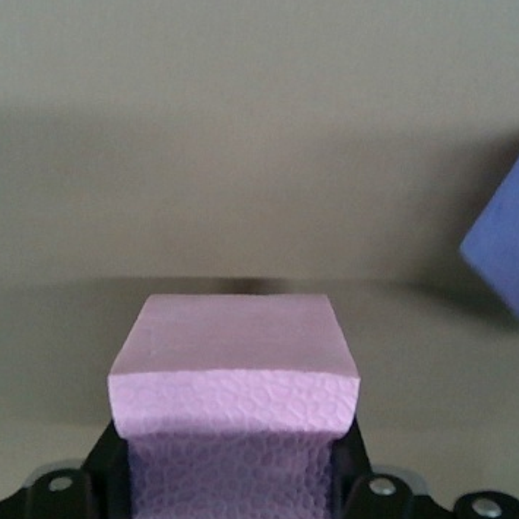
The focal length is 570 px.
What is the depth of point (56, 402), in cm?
23.9
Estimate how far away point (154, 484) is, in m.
0.137
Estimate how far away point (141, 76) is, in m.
0.190
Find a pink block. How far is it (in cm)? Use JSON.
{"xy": [233, 389], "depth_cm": 13.2}
